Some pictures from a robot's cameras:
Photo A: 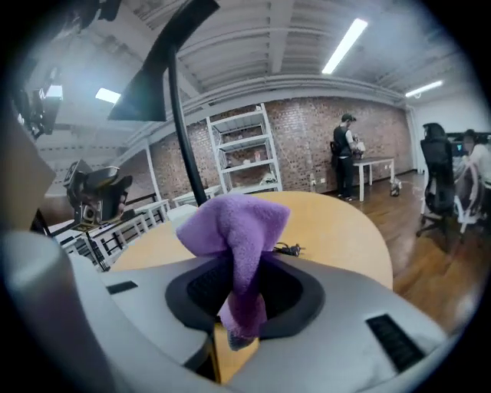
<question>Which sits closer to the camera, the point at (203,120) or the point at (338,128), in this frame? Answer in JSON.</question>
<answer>{"estimate": "point at (338,128)"}</answer>
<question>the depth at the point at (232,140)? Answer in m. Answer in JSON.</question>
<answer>{"estimate_m": 2.34}</answer>
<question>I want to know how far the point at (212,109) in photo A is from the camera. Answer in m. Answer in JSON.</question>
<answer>{"estimate_m": 2.22}</answer>
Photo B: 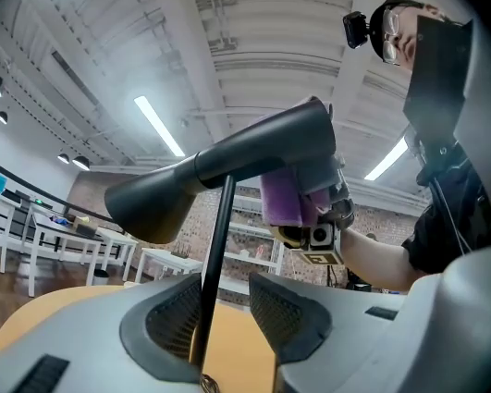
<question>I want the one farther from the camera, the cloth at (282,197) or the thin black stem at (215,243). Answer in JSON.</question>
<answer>{"estimate": "cloth"}</answer>
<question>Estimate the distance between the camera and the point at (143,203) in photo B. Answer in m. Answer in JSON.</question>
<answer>{"estimate_m": 0.14}</answer>
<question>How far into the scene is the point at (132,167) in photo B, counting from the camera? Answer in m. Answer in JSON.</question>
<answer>{"estimate_m": 3.09}</answer>
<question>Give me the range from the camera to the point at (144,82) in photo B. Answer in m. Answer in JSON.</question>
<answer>{"estimate_m": 1.42}</answer>
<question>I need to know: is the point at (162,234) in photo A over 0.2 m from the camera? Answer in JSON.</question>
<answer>{"estimate": true}</answer>
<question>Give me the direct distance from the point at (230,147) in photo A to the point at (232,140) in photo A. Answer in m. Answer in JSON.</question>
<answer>{"estimate_m": 0.40}</answer>
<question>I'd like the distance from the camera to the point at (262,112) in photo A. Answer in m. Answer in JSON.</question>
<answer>{"estimate_m": 1.62}</answer>
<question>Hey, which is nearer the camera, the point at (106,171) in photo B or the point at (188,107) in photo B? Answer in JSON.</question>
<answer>{"estimate": "point at (188,107) in photo B"}</answer>
